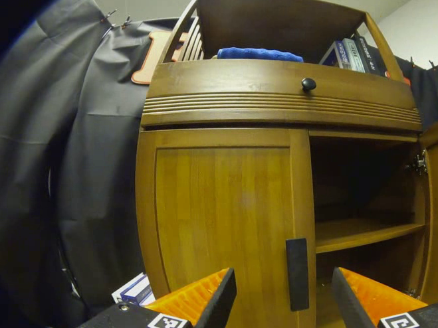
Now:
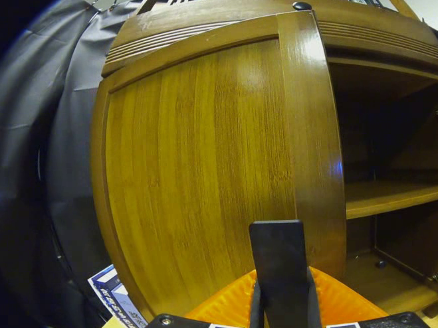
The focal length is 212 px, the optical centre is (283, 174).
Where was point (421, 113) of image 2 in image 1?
[393, 165]
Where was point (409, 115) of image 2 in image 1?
[384, 165]
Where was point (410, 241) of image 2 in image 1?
[382, 268]
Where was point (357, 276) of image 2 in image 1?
hidden
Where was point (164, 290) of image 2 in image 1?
hidden
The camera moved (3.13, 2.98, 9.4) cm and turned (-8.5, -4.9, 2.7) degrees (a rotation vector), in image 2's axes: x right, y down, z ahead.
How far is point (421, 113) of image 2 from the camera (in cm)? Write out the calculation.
Match in image 1: (393, 165)
Lens distortion: too large to triangulate
Depth ≈ 33.3 cm
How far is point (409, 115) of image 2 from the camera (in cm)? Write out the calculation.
Match in image 1: (384, 165)
Lens distortion: too large to triangulate
Depth ≈ 37.4 cm
